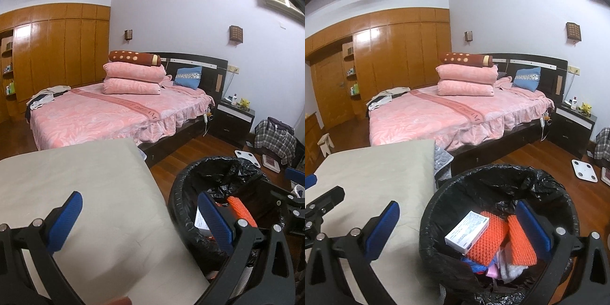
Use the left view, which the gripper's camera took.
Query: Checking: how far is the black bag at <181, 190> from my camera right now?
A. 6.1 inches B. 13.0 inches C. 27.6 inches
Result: B
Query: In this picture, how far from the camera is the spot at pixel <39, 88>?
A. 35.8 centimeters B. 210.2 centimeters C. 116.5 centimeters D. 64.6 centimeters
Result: B
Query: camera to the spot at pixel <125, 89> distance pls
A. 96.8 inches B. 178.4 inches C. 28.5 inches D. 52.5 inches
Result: D
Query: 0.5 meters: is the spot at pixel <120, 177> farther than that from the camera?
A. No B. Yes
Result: A
